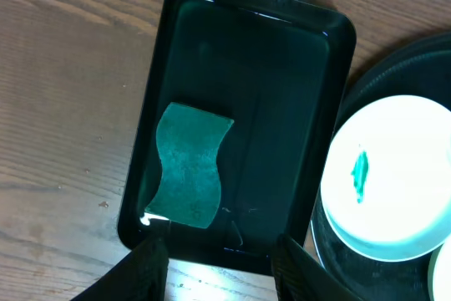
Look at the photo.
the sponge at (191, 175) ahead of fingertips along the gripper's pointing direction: 0.162 m.
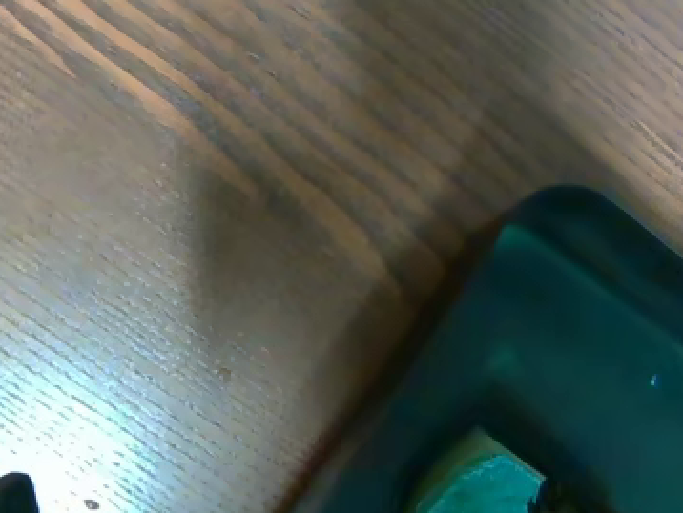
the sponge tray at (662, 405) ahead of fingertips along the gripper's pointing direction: 0.121 m.
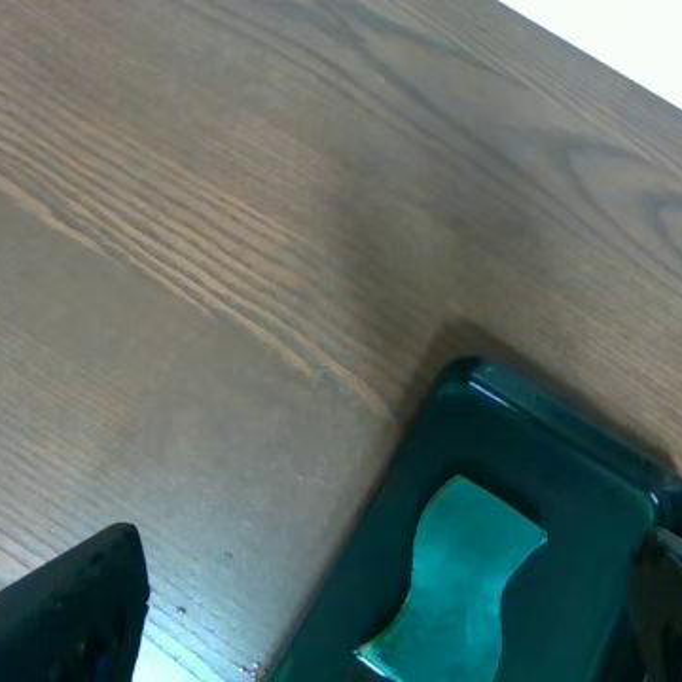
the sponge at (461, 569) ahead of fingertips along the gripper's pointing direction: 0.189 m.
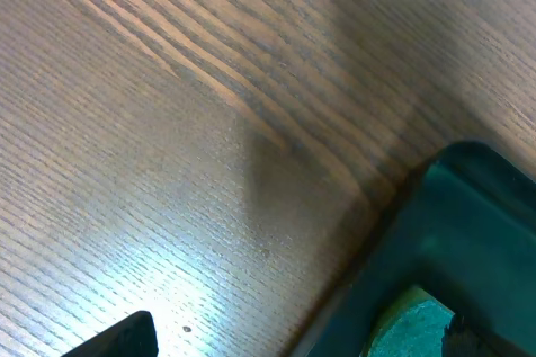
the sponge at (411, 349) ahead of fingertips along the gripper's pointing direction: 0.070 m.
